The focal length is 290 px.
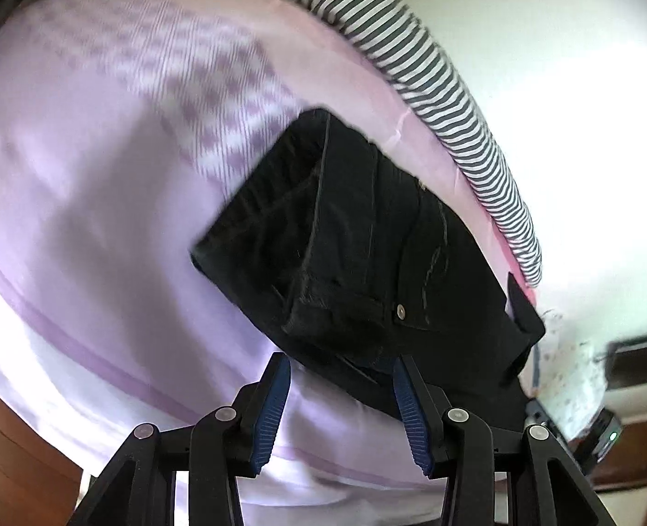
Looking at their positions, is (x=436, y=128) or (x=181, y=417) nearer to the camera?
(x=181, y=417)

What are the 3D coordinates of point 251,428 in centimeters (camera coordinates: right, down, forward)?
(-2.1, 4.5, 6.7)

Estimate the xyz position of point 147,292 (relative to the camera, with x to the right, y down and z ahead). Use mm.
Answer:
(-82, 12, 113)

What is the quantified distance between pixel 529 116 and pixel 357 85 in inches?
17.75

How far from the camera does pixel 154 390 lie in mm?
102

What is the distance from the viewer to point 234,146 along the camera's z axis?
0.159 metres

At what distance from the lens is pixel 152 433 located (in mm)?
61

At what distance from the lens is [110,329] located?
9.6cm

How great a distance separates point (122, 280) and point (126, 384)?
0.153 feet

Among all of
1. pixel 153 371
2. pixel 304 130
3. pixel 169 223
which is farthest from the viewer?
pixel 304 130

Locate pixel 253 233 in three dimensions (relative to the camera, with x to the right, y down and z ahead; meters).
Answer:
(-0.038, -0.016, 0.151)

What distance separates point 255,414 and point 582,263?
1.055 m

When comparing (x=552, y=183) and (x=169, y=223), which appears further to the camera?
(x=552, y=183)

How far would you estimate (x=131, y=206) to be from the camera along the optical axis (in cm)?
11.3

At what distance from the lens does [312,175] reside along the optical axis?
189 mm

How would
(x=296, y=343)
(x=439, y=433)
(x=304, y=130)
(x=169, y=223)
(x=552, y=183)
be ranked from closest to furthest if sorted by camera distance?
(x=439, y=433) → (x=169, y=223) → (x=296, y=343) → (x=304, y=130) → (x=552, y=183)

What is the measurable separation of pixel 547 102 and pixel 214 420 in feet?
2.320

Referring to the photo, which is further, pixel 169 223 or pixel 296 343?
pixel 296 343

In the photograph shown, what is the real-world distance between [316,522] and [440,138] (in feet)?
1.609

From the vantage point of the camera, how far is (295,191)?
0.579ft

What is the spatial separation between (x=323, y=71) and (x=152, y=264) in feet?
0.783

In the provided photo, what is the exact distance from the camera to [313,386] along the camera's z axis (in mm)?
160

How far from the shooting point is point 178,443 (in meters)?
0.061
